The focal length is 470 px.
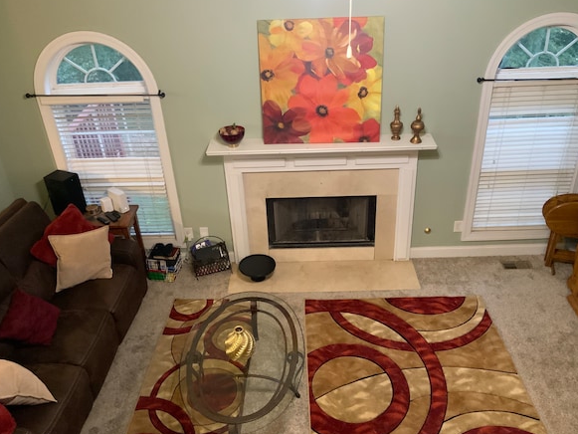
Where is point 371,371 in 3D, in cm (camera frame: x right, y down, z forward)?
(57, 107, 321)

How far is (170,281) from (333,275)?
1.47 m

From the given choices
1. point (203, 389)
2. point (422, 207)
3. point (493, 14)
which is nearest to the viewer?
point (203, 389)

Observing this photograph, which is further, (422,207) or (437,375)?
(422,207)

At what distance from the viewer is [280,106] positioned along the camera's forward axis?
12.3 ft

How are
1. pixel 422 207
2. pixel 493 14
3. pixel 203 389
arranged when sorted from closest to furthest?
pixel 203 389
pixel 493 14
pixel 422 207

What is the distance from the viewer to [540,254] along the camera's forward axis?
437cm

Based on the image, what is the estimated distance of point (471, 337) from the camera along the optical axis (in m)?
3.46

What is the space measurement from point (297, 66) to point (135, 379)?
258cm

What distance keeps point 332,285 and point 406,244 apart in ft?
2.67

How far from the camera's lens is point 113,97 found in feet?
12.5

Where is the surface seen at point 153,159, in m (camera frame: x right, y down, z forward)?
(-1.18, -0.50, 4.11)

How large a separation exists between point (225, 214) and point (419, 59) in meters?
2.09

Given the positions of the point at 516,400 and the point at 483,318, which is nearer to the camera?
the point at 516,400

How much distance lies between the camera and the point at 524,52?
3686 millimetres

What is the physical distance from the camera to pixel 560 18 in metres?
3.41

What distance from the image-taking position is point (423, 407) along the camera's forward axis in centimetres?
295

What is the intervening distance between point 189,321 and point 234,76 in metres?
1.97

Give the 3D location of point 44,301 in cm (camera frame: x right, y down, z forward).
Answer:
(-161, 55, 310)

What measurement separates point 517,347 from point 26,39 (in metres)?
4.31

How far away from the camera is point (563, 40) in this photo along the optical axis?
363cm

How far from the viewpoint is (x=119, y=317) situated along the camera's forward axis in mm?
3411
